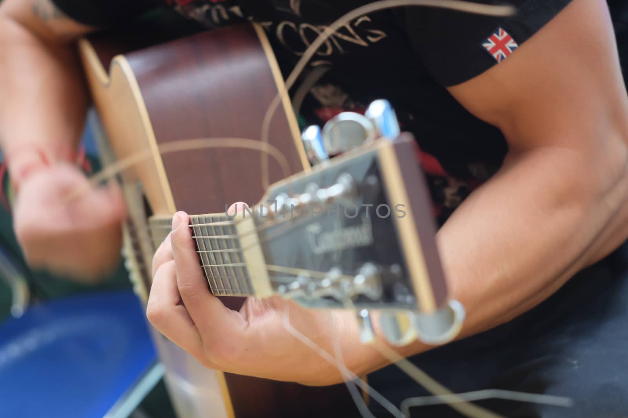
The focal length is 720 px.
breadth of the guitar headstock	8 centimeters
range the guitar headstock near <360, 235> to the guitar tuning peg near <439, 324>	5 centimeters
